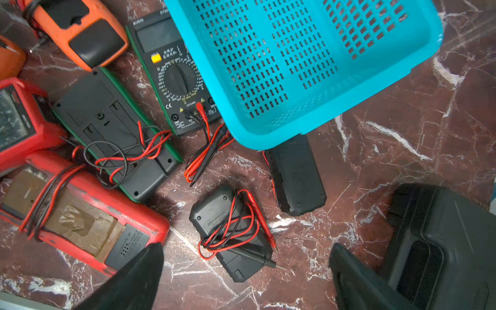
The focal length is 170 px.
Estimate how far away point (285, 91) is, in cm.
28.3
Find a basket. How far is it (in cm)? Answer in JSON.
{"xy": [292, 60], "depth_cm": 29.0}
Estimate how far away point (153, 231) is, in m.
0.22
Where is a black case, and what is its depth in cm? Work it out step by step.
Pixel: (300, 193)
Endpoints: (274, 183), (317, 169)
Size in pixels = sqrt((317 - 274)^2 + (183 - 169)^2) = 45 px
Real size: about 6.4 cm
Depth = focal length * real size / size in pixels = 170 * 6.4 / 45 = 24.2 cm
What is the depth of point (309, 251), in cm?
27.2
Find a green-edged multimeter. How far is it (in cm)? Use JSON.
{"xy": [154, 35], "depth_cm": 24.9}
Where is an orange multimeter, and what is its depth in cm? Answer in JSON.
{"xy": [80, 24], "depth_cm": 22.4}
